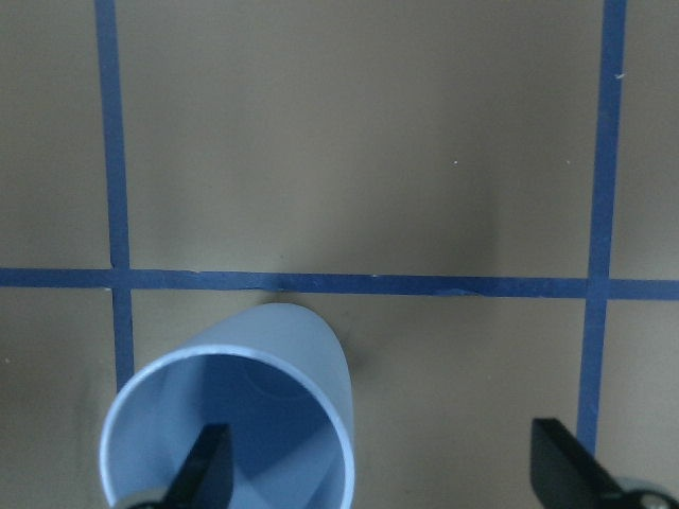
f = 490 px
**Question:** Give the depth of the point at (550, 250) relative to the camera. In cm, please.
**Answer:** About 23.5 cm from the camera.

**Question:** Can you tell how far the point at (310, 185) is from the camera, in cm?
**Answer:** 23.8 cm or so.

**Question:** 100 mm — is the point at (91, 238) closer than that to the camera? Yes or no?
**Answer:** no

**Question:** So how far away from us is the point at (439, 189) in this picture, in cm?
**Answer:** The point at (439, 189) sits about 23.4 cm away.

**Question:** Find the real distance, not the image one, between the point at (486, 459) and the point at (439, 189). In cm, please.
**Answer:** Around 13.9 cm.

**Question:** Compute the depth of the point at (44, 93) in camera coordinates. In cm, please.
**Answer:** I'd estimate 24.0 cm.

